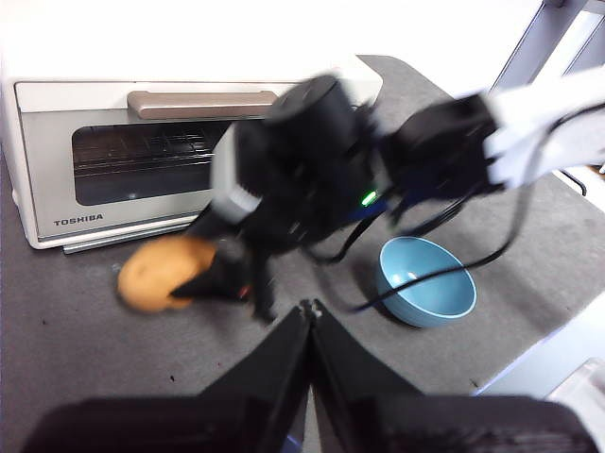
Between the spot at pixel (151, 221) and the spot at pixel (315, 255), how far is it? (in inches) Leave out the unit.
7.9
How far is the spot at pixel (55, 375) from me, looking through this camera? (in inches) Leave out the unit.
13.9
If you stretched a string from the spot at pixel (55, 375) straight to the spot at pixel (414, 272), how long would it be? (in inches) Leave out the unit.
15.8
